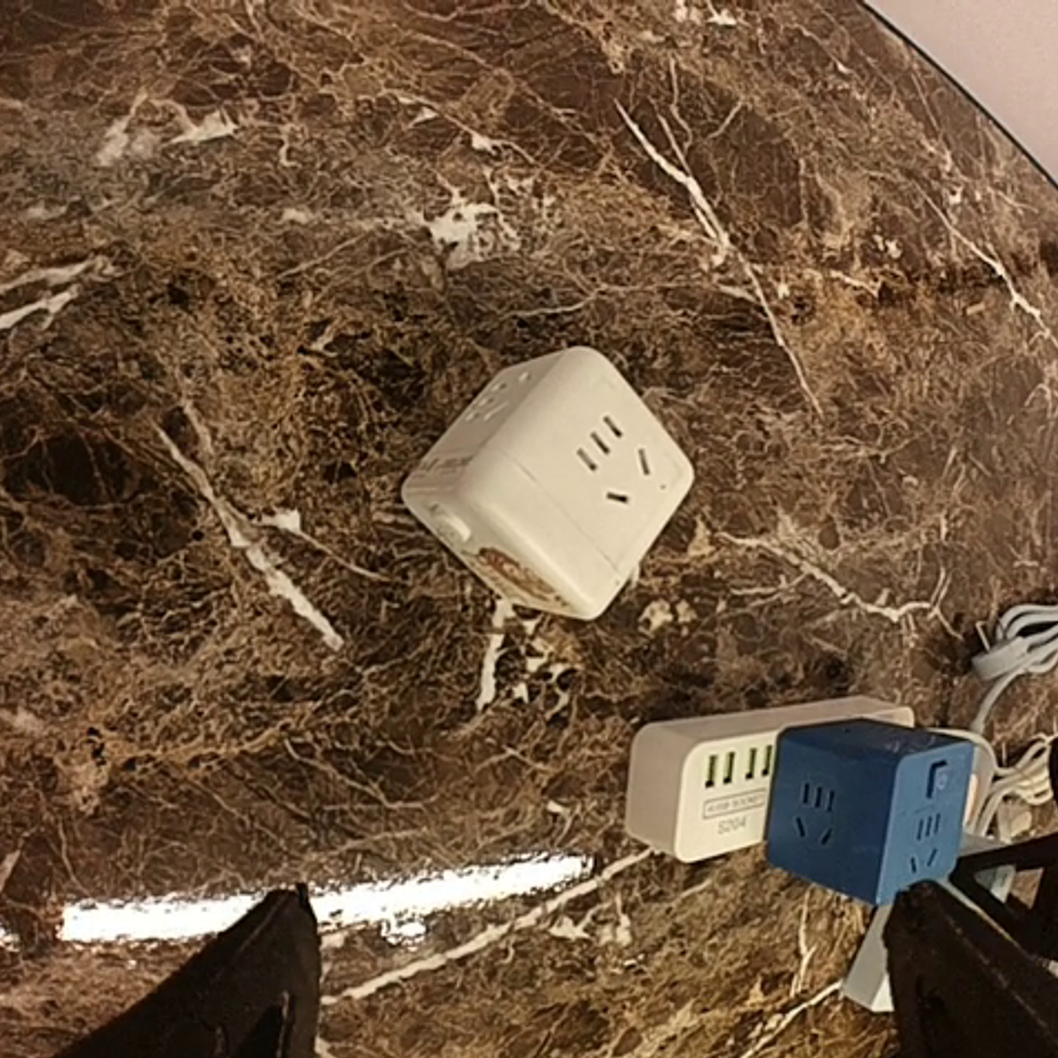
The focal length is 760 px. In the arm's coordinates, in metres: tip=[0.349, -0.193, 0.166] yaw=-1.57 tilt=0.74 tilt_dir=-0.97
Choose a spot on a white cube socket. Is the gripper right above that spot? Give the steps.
White cube socket: at (557, 475)
Spot straight below the gripper: (307, 707)
Offset right in the picture: about 0.054 m
Offset up in the picture: about 0.067 m
Picture right, in the arm's axes = (cos(yaw), sin(yaw)) = (cos(-1.57), sin(-1.57)) = (0.001, -1.000)
Picture up, in the arm's axes = (-sin(yaw), cos(yaw)) = (1.000, 0.001)
Move = offset right * picture right + offset up * picture up = 0.054 * (0.001, -1.000) + 0.067 * (1.000, 0.001) = (0.067, -0.054) m
New position = tip + move = (0.349, -0.193) + (0.067, -0.054) = (0.416, -0.247) m
Distance to move = sqrt(0.067^2 + (-0.054)^2) = 0.086 m
Lined up (within 0.02 m)? 0.086 >= 0.02, so no
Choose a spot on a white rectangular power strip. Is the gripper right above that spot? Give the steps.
White rectangular power strip: at (699, 770)
Spot straight below the gripper: (307, 707)
Offset right in the picture: about 0.132 m
Offset up in the picture: about -0.038 m
Picture right, in the arm's axes = (cos(yaw), sin(yaw)) = (cos(-1.57), sin(-1.57)) = (0.001, -1.000)
Picture up, in the arm's axes = (-sin(yaw), cos(yaw)) = (1.000, 0.001)
Move = offset right * picture right + offset up * picture up = 0.132 * (0.001, -1.000) + (-0.038) * (1.000, 0.001) = (-0.038, -0.132) m
New position = tip + move = (0.349, -0.193) + (-0.038, -0.132) = (0.311, -0.325) m
Distance to move = sqrt((-0.038)^2 + (-0.132)^2) = 0.137 m
Lined up (within 0.02 m)? 0.137 >= 0.02, so no
